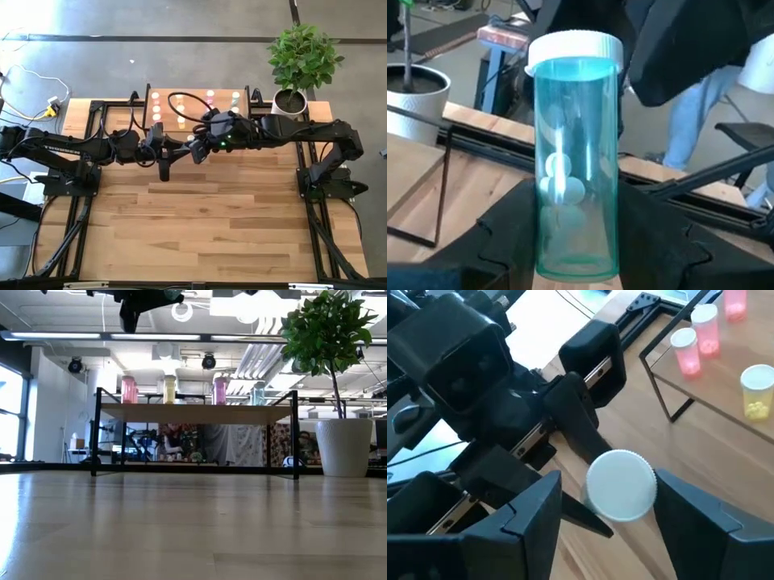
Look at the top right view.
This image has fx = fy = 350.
At what distance from the camera does the pale green bottle at pixel [573, 161] appear? 3.6 inches.
Please tell me how long the pale green bottle at pixel [573, 161] is. 2.3 inches.
To grasp the pale green bottle at pixel [573, 161], what opening width is needed? 0.9 inches.
